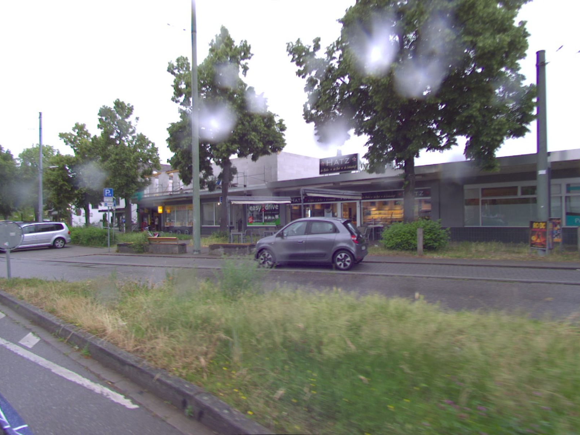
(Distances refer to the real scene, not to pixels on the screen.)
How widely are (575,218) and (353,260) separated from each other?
12.1 metres

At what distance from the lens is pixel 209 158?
23166 millimetres

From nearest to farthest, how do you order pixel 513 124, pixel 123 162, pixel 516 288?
pixel 516 288, pixel 513 124, pixel 123 162

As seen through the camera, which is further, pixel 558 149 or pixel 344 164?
pixel 344 164

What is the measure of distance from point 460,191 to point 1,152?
160 feet

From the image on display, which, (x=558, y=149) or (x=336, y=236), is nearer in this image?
(x=336, y=236)

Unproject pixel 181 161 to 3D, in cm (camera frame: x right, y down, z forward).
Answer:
(-678, -339, 2236)

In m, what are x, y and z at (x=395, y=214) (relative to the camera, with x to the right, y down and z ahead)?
(7.82, -0.19, 27.17)

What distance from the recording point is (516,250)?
13.6m

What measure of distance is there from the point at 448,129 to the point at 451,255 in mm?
4263

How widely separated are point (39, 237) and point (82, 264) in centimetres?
926

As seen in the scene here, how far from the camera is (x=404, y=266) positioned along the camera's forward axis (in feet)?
36.0

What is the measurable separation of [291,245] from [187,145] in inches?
423

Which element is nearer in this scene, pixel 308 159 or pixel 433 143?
pixel 433 143

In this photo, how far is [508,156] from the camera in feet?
53.5

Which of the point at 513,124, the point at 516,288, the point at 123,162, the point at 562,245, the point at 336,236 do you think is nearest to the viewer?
the point at 516,288

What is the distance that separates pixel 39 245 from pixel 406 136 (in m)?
21.3

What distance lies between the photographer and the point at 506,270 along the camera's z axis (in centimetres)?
973

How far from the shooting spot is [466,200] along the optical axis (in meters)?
18.9

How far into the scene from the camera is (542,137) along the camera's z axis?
12.0m

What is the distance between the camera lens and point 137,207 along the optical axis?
1609 inches

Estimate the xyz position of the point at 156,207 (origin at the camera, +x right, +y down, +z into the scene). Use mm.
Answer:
(-13894, -1003, 37044)

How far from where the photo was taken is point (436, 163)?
18214 mm
